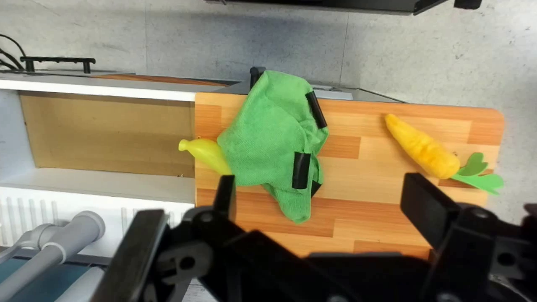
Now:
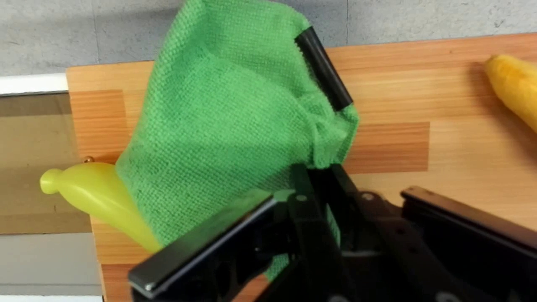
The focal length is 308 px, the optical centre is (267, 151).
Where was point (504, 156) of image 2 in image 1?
[391, 155]
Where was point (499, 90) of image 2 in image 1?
[387, 128]
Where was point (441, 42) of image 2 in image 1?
[369, 103]
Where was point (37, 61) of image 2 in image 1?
[94, 40]
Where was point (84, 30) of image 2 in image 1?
[135, 20]
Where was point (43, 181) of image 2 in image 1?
[180, 144]
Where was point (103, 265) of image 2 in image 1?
[197, 188]
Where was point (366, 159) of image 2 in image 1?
[331, 150]
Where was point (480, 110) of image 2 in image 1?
[383, 134]
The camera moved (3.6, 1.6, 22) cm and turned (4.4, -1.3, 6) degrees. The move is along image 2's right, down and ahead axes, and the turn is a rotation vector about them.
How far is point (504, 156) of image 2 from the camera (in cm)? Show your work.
Same point in image 1: (391, 155)
Lens distortion: small
With the camera's turn undone = (391, 155) rotated by (-4.4, 1.3, -6) degrees = (400, 165)
Shift in x = 400 - 504 = -104 px
Pixels from centre = 400 - 267 = 133 px
Depth = (focal length · move right - pixels from centre · move ahead) / shift = (308 · 3.6 - 133 · 22) / (-104) = (1108.8 - 2926) / (-104) = -1817.2 / (-104) = 17.5 cm
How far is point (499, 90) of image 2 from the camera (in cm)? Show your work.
Same point in image 1: (387, 128)
Lens distortion: small
With the camera's turn undone = (387, 128) rotated by (-4.4, 1.3, -6) degrees = (393, 139)
Shift in x = 393 - 499 = -106 px
Pixels from centre = 393 - 267 = 126 px
Depth = (focal length · move right - pixels from centre · move ahead) / shift = (308 · 3.6 - 126 · 22) / (-106) = (1108.8 - 2772) / (-106) = -1663.2 / (-106) = 15.7 cm
